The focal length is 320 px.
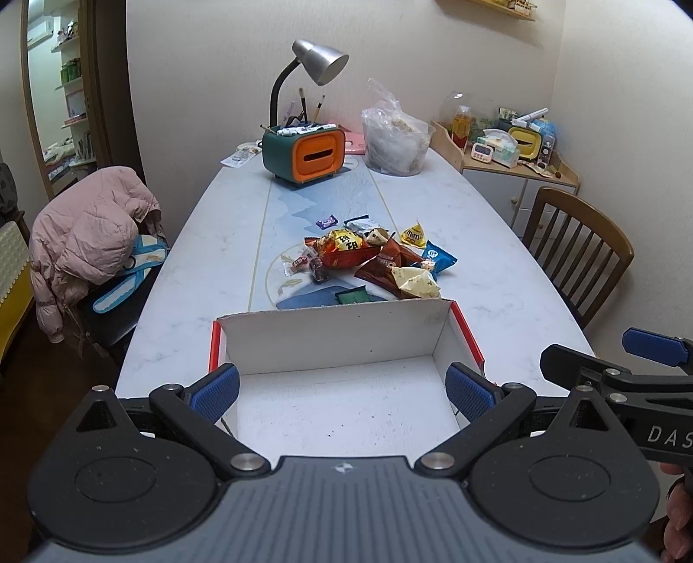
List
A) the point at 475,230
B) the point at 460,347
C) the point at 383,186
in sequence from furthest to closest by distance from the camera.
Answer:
the point at 383,186 → the point at 475,230 → the point at 460,347

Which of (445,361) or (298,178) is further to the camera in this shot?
(298,178)

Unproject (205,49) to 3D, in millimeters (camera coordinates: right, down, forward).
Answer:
(-524, -920, 908)

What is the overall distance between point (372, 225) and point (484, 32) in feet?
3.58

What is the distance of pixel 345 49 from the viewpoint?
3.233ft

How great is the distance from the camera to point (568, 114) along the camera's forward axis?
103.3 centimetres

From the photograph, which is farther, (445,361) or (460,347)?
(445,361)

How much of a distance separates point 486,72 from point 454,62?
0.15m

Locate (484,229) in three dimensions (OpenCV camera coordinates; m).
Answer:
(0.346, -0.145, 0.730)

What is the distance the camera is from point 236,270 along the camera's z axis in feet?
1.87

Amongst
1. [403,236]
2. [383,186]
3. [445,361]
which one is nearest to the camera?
[445,361]

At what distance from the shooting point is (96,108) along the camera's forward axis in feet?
5.78

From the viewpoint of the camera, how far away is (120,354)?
0.83 meters

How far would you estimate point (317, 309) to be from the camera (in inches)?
14.12

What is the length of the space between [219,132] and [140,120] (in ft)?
1.24

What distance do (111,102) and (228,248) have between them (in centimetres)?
255.3

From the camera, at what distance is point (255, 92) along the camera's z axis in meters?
1.07

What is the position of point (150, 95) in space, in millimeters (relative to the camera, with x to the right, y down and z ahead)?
(-792, -800, 984)

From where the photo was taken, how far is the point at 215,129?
1142 mm

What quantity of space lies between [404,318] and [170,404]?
13.19 inches

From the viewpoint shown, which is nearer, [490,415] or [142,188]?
[490,415]

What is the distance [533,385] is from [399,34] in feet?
4.09

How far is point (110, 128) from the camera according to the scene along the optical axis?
1960 mm
